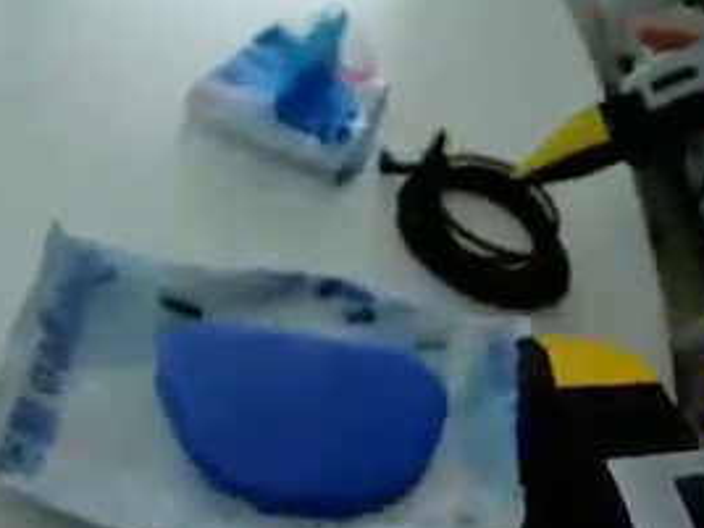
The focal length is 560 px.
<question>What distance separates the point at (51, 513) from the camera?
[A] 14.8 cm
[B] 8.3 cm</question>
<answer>A</answer>
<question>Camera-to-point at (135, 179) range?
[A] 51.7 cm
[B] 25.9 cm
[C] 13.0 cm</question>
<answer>B</answer>
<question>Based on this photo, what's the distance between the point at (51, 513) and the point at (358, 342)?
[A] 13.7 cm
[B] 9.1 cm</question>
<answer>A</answer>
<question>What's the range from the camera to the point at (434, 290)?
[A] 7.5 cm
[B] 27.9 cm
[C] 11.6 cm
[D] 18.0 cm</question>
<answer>B</answer>
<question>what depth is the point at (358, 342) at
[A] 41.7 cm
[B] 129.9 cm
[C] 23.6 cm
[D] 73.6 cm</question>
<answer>C</answer>
